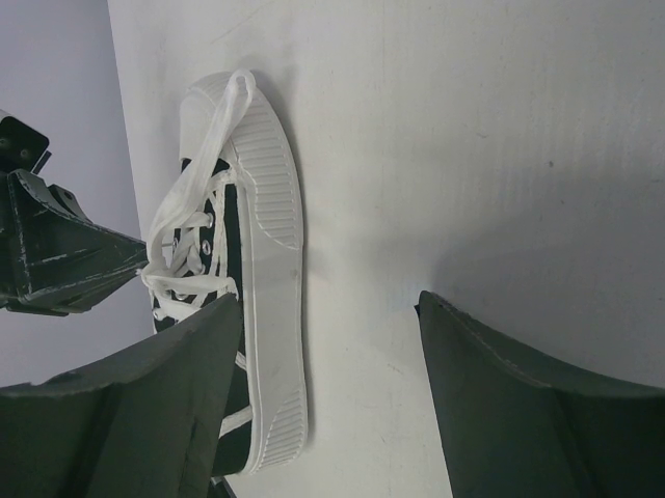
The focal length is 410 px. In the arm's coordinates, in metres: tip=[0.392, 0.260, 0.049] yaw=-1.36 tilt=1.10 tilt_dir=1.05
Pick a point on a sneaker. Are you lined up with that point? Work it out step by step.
Sneaker: at (230, 215)
Going straight down, the gripper lands at: (398, 285)
Offset right in the image ≈ -0.082 m
Offset up in the image ≈ 0.023 m
Image right, in the arm's axes = (cos(yaw), sin(yaw)) = (cos(-1.36), sin(-1.36)) = (0.209, -0.978)
Image up, in the arm's axes = (-sin(yaw), cos(yaw)) = (0.978, 0.209)
Move = offset right · image right + offset up · image up = -0.082 · (0.209, -0.978) + 0.023 · (0.978, 0.209) = (0.005, 0.085) m
Goal = tip + move = (0.392, 0.260) + (0.005, 0.085) = (0.397, 0.345) m
Distance to move = √(0.005² + 0.085²) = 0.085 m
Lined up (within 0.02 m)? 0.085 ≥ 0.02, so no
